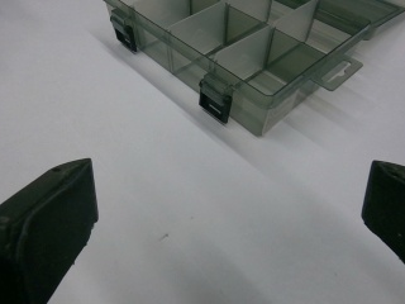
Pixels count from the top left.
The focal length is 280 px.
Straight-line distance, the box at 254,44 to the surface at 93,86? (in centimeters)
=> 13.5
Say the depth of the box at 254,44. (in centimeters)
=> 20.5
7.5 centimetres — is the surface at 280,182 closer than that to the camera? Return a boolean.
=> False
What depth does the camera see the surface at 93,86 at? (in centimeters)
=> 22.9
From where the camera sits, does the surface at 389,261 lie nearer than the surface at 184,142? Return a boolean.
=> True
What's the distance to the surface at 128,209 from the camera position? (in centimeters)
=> 16.5
